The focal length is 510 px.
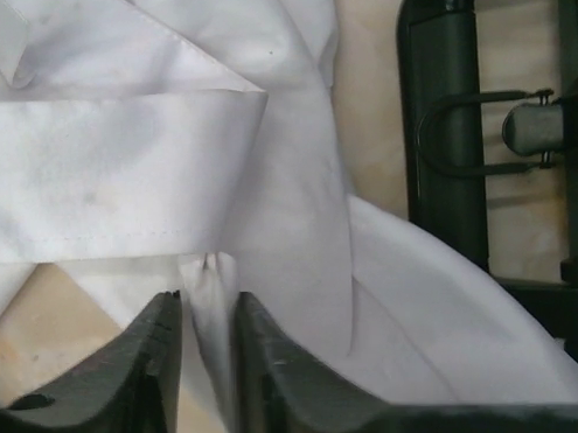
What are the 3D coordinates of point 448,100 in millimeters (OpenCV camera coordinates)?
(55, -40, 188)

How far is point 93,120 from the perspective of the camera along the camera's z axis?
130mm

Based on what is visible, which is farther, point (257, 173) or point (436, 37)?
point (436, 37)

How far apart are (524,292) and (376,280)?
0.164 feet

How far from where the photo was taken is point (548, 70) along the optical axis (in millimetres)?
211

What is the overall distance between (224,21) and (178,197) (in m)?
0.06

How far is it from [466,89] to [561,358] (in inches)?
3.71

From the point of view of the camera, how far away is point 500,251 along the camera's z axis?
0.700 feet

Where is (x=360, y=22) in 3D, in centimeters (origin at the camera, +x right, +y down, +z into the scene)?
(2.7, -7.7, 20.8)

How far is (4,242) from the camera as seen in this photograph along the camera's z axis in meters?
0.13

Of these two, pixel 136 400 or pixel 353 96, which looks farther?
pixel 353 96

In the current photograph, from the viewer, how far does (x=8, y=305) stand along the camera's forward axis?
203mm

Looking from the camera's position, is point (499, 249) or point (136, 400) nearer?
point (136, 400)

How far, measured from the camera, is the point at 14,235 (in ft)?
0.42

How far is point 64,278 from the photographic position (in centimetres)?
20.4

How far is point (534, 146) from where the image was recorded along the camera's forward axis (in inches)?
7.24

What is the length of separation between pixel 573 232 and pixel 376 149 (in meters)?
0.08

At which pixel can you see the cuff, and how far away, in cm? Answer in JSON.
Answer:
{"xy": [50, 184], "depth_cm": 13.0}
